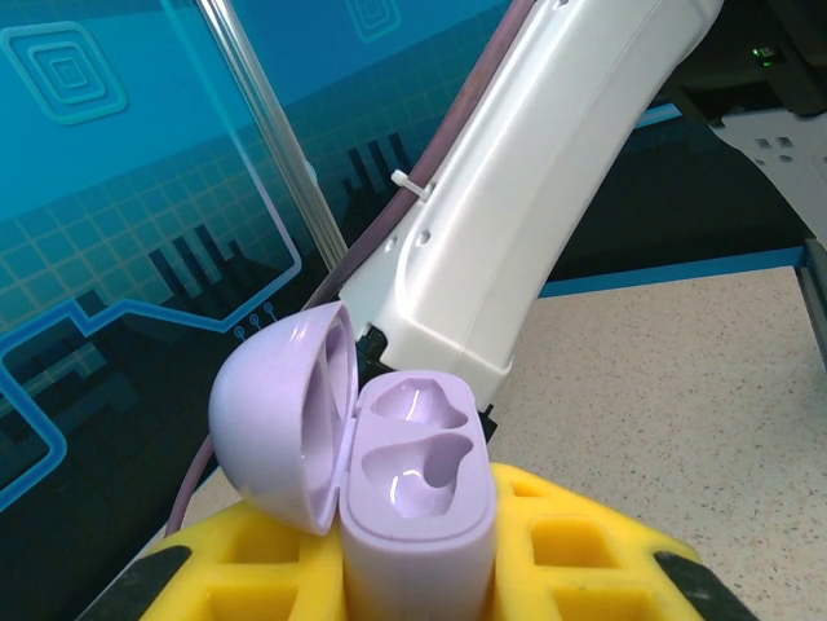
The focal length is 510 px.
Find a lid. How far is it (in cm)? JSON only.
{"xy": [282, 397], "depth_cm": 5.8}
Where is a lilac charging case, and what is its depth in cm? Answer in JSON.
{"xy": [392, 456], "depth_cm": 7.1}
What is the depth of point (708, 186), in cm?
65.5
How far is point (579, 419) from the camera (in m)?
0.52
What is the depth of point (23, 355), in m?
0.56
